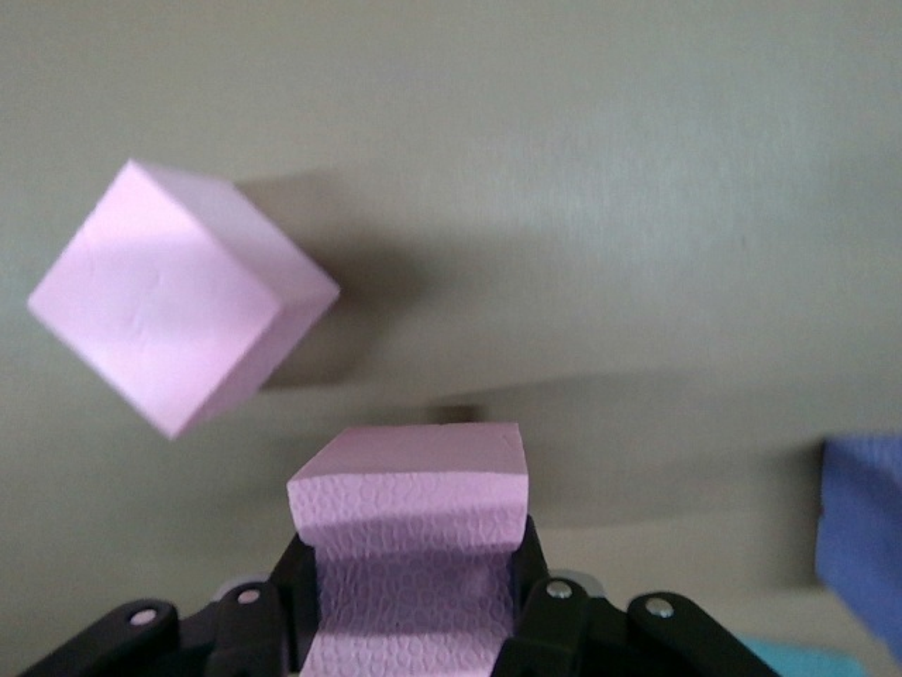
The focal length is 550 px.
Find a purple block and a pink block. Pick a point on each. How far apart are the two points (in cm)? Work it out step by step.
Purple block: at (860, 535), depth ~ 19.3 cm
Pink block: at (176, 292), depth ~ 17.3 cm
Gap in the image plane ~ 24.9 cm
Depth gap = 19.3 - 17.3 = 2.0 cm
Straight-line distance = sqrt(gap in the image plane**2 + depth gap**2) = sqrt(24.9**2 + 2.0**2) = 25.0 cm
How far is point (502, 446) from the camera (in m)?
0.16
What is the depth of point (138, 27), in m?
0.21
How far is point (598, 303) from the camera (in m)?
0.21
